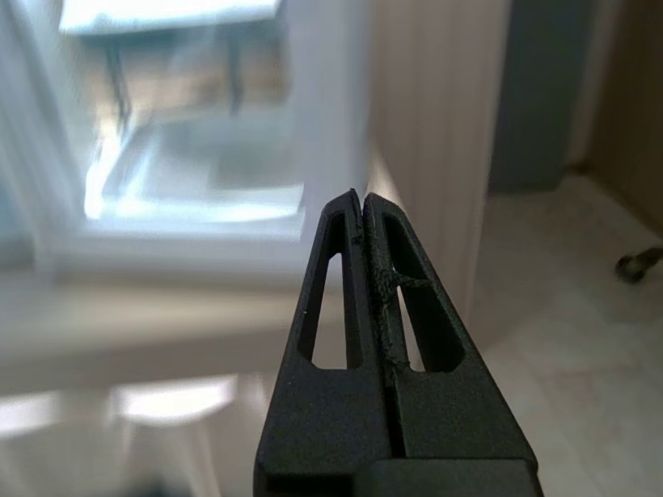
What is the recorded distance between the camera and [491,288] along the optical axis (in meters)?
1.814

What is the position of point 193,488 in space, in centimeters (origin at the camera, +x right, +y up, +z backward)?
(-19.9, -34.6, -76.0)

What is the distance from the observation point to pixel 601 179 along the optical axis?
7.601ft

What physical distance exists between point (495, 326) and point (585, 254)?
519 mm

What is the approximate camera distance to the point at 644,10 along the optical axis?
195.8 cm

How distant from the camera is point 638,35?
2011mm

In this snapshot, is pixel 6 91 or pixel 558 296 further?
pixel 558 296

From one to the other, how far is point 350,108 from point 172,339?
27.8 centimetres

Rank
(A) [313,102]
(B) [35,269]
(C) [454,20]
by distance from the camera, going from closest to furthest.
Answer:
1. (A) [313,102]
2. (B) [35,269]
3. (C) [454,20]

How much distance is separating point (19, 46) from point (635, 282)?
1878 mm

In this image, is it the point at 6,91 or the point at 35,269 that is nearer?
the point at 6,91

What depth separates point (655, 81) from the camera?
1.950 metres

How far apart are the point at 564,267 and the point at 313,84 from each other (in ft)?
5.530

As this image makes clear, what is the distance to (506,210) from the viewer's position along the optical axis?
2.168 meters

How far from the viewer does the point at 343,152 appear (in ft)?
1.469

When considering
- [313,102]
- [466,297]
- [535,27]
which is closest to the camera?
[313,102]

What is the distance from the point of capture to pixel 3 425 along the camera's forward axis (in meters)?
0.738

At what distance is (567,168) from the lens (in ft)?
7.822

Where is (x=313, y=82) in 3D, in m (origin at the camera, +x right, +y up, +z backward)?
(-0.015, 0.134, -0.422)

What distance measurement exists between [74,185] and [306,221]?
9.84 inches

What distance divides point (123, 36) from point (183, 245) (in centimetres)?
24.1

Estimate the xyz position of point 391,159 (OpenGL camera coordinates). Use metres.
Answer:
(0.133, 0.197, -1.173)

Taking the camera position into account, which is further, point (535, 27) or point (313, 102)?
point (535, 27)
